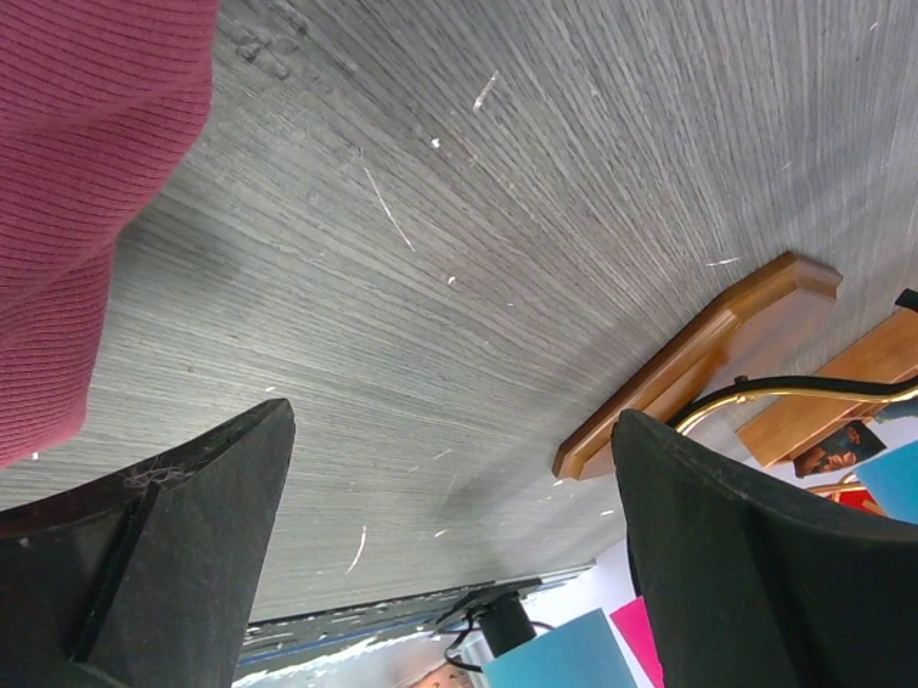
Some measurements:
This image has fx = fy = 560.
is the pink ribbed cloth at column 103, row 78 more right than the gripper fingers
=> Nope.
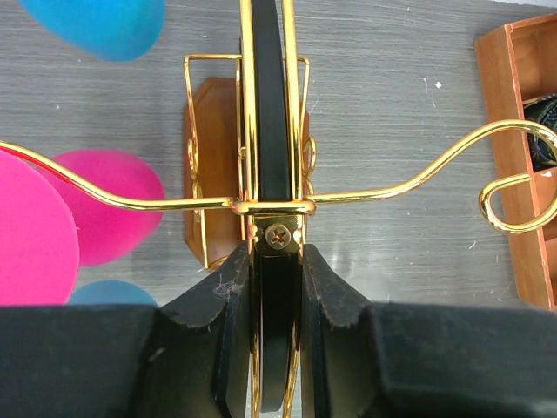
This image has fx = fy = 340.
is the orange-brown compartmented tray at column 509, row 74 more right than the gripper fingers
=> Yep.
